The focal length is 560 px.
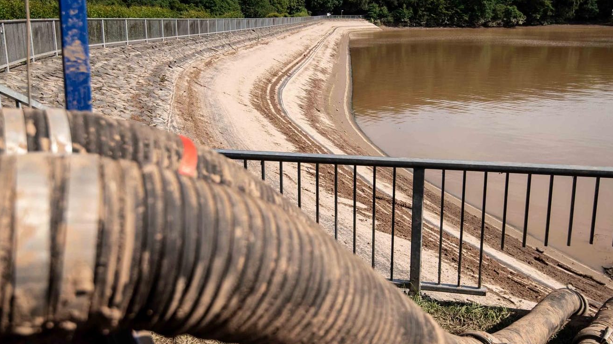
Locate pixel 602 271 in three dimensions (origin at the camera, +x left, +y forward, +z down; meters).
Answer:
(-4.80, 9.21, 1.61)

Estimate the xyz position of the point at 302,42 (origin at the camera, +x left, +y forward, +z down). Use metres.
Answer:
(0.39, 48.47, -11.33)

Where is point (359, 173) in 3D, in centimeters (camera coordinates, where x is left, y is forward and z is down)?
(-124, 1295, 3)

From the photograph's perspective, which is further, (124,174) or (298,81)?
(298,81)

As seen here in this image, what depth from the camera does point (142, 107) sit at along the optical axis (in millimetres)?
13855

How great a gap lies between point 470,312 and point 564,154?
1403 centimetres

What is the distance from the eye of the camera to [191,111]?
15731 millimetres

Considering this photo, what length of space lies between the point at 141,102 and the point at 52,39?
18.2 ft

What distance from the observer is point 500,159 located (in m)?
16.6

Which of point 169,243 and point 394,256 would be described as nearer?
point 169,243

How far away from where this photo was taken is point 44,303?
1.48m

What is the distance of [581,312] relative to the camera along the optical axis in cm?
517

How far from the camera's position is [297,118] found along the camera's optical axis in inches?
808

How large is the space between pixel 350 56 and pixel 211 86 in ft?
108

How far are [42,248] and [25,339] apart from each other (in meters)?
0.38

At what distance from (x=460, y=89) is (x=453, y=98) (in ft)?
10.5

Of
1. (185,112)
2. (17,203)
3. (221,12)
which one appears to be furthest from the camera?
(221,12)

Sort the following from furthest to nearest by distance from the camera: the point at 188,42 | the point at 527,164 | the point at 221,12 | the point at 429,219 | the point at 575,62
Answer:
the point at 221,12, the point at 575,62, the point at 188,42, the point at 429,219, the point at 527,164

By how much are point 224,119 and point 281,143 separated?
2048 mm

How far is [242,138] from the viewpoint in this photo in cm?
1511

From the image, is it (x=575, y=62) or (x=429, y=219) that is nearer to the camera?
(x=429, y=219)

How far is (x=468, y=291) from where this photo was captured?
206 inches

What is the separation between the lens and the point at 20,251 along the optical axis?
1.39 metres
